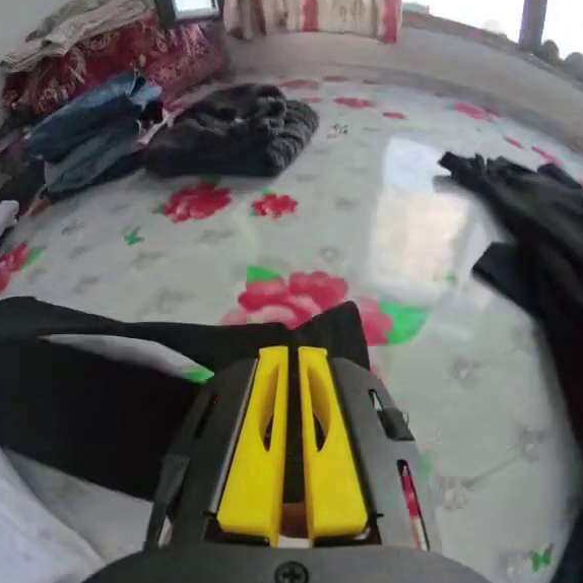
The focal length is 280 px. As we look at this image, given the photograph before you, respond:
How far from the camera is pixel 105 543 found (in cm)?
20.1

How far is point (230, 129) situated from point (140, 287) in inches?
16.52

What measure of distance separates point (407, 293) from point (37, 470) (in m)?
0.628

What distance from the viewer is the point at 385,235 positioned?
0.509 m

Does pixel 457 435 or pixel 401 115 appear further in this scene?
pixel 401 115

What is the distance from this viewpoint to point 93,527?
213mm

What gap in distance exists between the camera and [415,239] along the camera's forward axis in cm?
50.0

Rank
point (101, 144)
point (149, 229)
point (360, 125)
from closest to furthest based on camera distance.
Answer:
point (149, 229) < point (101, 144) < point (360, 125)

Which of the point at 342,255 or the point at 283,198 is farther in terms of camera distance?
the point at 283,198

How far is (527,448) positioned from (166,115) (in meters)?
1.246

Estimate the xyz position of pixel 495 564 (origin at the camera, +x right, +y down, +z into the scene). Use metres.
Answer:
(0.241, 0.285, 0.169)

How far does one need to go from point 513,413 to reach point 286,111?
32.29 inches

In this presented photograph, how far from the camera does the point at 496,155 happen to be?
0.817 meters

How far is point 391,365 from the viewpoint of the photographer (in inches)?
13.44

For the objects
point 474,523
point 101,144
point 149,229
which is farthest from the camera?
point 101,144

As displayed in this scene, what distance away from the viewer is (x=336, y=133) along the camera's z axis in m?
0.852

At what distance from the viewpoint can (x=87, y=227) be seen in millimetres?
636

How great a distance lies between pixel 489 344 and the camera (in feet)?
1.156

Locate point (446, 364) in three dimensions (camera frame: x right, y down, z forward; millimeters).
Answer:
(207, 87, 337)

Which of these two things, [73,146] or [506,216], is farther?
[73,146]

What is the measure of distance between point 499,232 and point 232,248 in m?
0.550

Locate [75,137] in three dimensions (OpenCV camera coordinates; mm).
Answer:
(-625, -502, 659)

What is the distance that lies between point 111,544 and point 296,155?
852 millimetres
